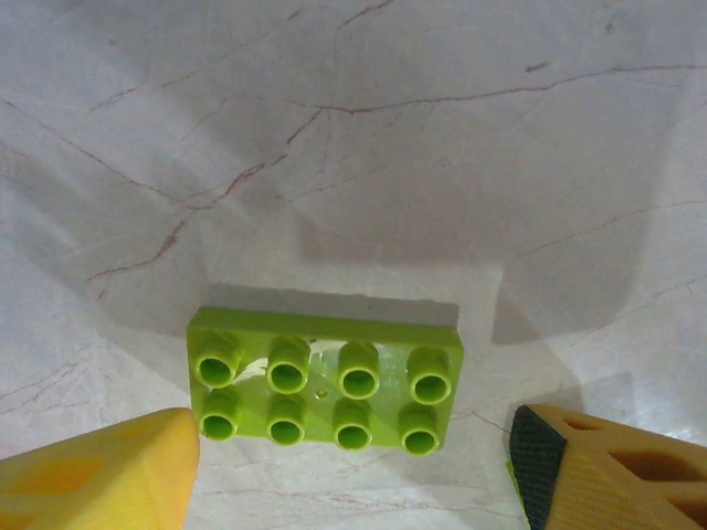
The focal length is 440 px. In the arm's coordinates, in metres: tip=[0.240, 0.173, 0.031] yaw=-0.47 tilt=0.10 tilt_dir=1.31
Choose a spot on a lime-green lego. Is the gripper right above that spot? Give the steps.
Lime-green lego: pixel (288, 380)
Where the gripper would land: (355, 406)
Gap right in the image ≈ -0.016 m
Gap up in the image ≈ 0.007 m
Image right, in the arm's axes = (cos(yaw), sin(yaw)) = (cos(-0.47), sin(-0.47)) = (0.892, -0.453)
Image up, in the arm's axes = (-sin(yaw), cos(yaw)) = (0.453, 0.892)
Move = gap right · image right + gap up · image up = -0.016 · (0.892, -0.453) + 0.007 · (0.453, 0.892) = (-0.011, 0.013) m
New position = tip + move = (0.240, 0.173) + (-0.011, 0.013) = (0.229, 0.186) m
Distance to move = √((-0.011)² + 0.013²) = 0.017 m
Lined up (within 0.02 m)? 0.017 < 0.02, so yes
